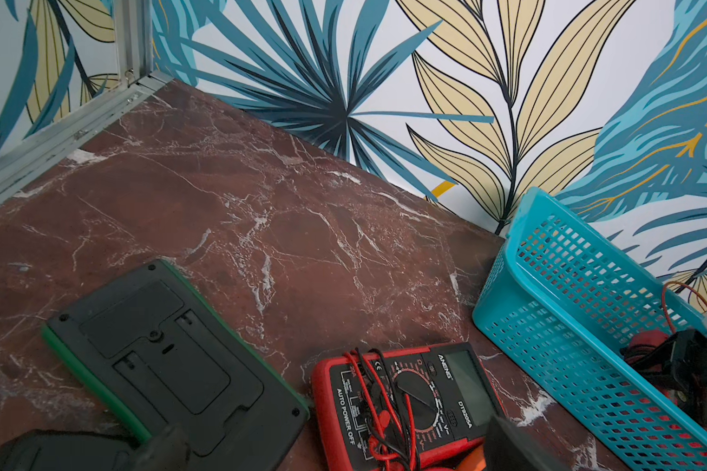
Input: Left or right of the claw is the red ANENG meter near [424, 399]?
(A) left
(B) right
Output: (B) right
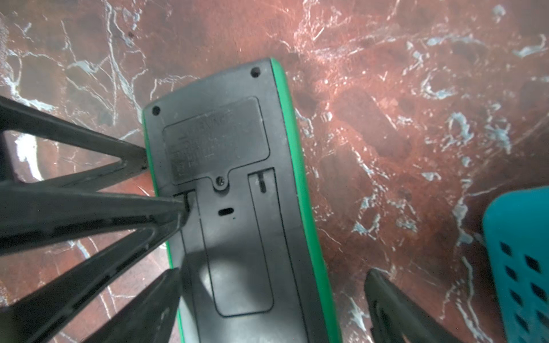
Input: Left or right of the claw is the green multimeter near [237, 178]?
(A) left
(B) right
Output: (A) left
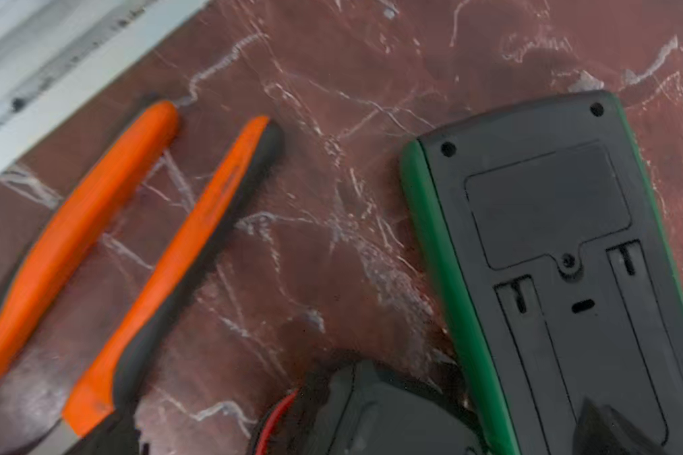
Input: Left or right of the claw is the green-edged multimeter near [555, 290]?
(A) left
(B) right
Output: (B) right
